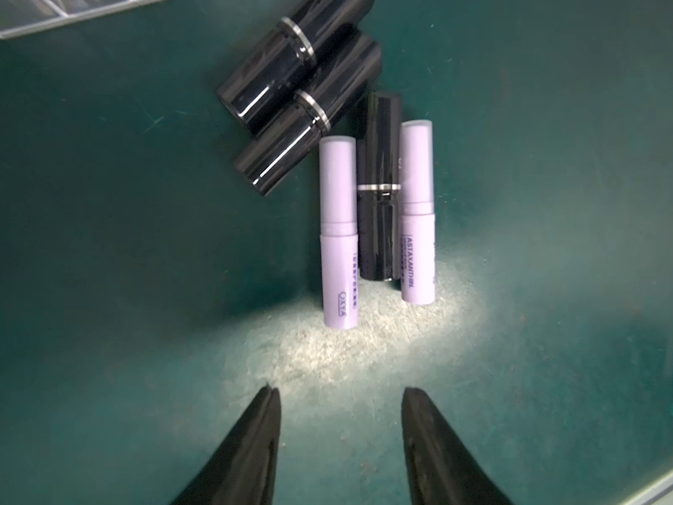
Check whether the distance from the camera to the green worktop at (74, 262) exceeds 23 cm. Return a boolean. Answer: False
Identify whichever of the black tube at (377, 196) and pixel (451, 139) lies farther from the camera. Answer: The farther one is pixel (451, 139).
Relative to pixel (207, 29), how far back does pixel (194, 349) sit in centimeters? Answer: The gap is 2.1 cm.
